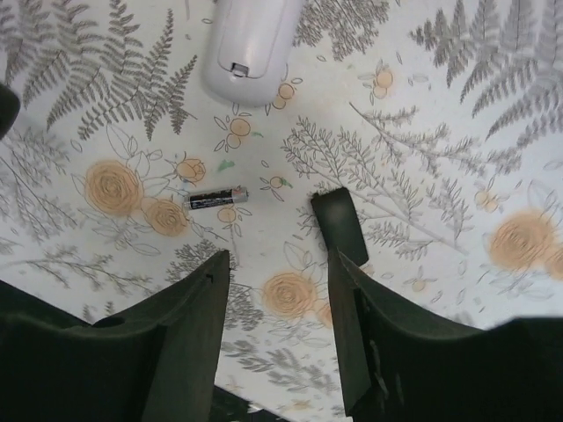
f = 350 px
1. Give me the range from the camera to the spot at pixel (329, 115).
About 8.6 inches from the camera.
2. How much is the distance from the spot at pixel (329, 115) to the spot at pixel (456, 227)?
About 4.7 inches apart.
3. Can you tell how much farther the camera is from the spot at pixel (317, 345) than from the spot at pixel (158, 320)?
The spot at pixel (317, 345) sits 7.9 inches further back.
